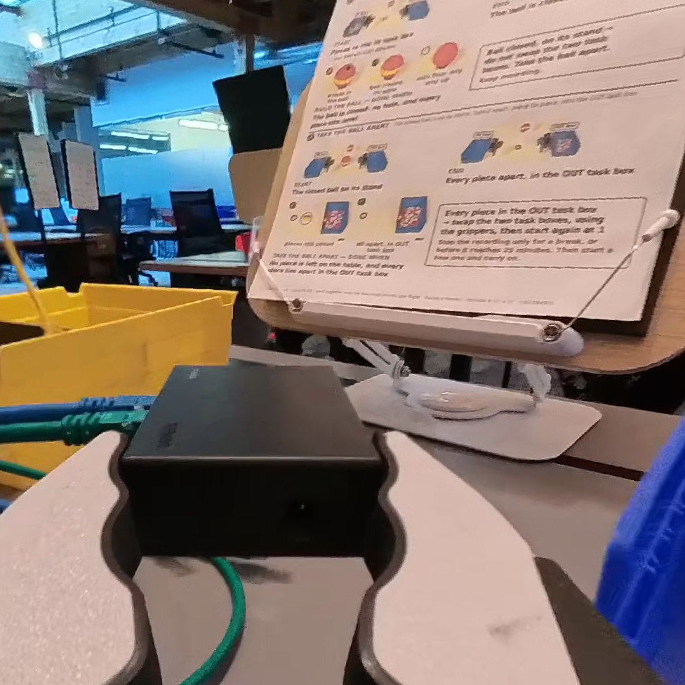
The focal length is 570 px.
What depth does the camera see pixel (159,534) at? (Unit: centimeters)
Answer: It's about 10.9 cm away.
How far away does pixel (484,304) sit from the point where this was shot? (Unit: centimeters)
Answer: It's roughly 41.9 cm from the lens.
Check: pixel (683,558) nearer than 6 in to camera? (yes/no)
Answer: no
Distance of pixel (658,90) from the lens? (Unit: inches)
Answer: It's about 16.9 in away.
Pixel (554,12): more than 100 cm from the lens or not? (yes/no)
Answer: no
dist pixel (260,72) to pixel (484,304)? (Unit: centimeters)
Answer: Estimated: 181.8 cm.
